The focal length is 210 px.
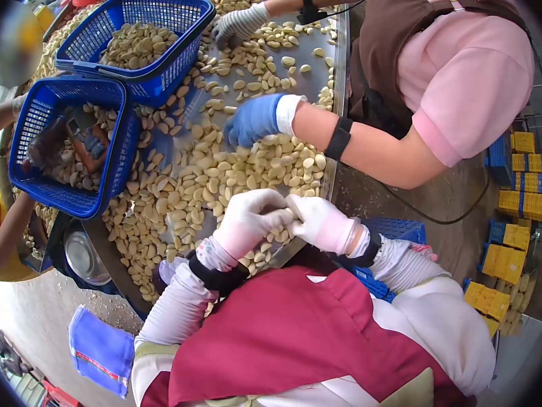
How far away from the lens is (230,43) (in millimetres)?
389

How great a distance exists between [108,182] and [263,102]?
11.00 inches

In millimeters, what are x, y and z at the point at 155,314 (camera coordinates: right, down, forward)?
(-183, 177, 258)

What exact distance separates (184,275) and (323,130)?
0.970 feet

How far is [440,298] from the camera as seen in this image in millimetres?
152

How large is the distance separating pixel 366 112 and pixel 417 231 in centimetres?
84.7

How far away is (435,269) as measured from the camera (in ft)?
0.833

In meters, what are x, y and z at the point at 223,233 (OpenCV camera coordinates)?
(-0.070, 0.044, 0.300)

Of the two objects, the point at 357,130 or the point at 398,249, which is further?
the point at 398,249

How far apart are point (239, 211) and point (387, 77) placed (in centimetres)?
32.0

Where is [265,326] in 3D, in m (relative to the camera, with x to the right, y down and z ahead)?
(-0.005, 0.113, 0.167)

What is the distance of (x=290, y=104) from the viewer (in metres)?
0.286

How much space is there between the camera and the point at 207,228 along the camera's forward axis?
1.460ft

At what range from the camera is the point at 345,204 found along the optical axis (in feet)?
4.532

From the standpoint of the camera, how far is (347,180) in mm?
1337

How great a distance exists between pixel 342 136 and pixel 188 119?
327mm

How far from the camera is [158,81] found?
0.278 m

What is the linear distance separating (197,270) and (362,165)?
0.941 ft

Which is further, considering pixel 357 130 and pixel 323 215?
pixel 323 215

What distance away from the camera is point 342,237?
29.6 centimetres
